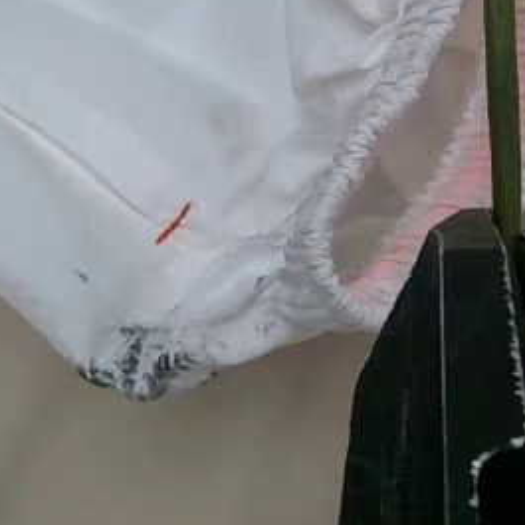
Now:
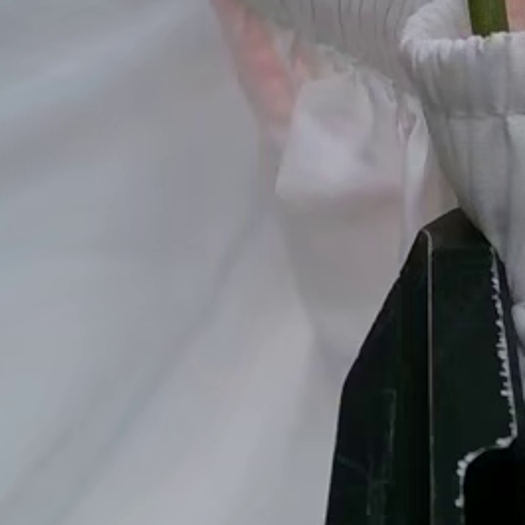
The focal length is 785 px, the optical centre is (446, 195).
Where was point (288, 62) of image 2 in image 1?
moved
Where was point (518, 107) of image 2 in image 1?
moved
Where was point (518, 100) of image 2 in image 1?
moved
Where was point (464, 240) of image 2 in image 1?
on the gripper
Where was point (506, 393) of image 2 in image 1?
on the gripper
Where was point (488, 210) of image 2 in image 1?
moved
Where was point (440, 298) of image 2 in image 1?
on the gripper
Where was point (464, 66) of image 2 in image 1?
moved
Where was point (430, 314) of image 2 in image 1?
on the gripper
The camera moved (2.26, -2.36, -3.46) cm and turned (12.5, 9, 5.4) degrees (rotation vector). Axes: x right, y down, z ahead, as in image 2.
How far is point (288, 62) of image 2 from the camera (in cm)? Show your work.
Same point in image 1: it moved, so can't triangulate
Depth ~ 13.6 cm
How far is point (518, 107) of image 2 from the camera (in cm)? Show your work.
Same point in image 1: it moved, so can't triangulate
Depth ~ 7.4 cm
